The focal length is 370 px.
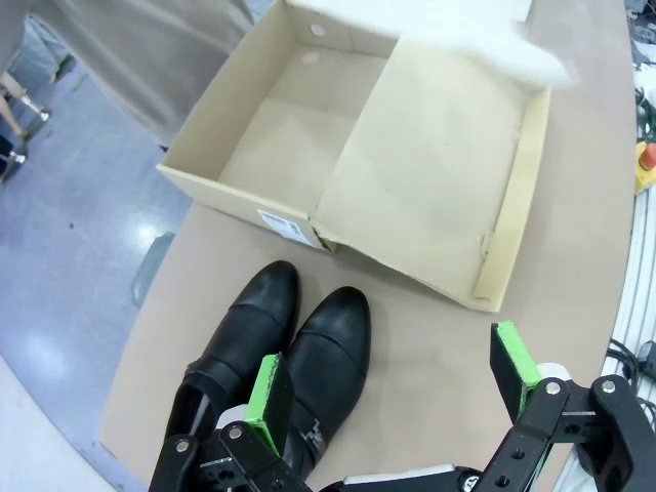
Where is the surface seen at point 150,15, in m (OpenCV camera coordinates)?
(-0.291, -0.382, 0.467)

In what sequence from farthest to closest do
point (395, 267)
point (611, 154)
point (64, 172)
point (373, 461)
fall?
point (64, 172) > point (611, 154) > point (373, 461) > point (395, 267)

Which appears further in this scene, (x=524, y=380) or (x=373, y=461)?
(x=373, y=461)

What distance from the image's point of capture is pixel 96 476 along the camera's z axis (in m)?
1.37

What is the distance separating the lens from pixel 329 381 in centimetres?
36.7

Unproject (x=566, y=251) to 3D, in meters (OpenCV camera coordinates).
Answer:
(0.296, 0.000, 0.403)

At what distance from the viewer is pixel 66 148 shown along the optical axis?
80.29 inches

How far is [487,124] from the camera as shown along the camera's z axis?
433 mm

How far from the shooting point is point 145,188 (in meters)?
1.75

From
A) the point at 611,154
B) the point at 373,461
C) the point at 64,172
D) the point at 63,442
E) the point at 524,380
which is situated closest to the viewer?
the point at 524,380

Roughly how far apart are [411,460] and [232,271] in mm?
327

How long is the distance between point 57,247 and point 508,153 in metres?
2.30

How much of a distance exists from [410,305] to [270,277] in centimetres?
16.8

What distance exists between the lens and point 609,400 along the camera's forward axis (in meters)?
0.07

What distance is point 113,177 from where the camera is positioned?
1831 mm

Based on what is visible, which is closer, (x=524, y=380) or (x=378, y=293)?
(x=524, y=380)

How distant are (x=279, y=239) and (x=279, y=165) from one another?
11.0 centimetres

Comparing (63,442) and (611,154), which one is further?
(63,442)

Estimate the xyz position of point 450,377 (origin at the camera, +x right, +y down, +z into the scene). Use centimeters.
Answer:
(13.7, 14.3, 39.3)

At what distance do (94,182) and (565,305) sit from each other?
2277 millimetres

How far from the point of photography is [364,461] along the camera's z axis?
38.3 cm

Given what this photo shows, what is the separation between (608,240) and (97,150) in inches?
96.71

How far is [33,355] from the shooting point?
164.6 centimetres
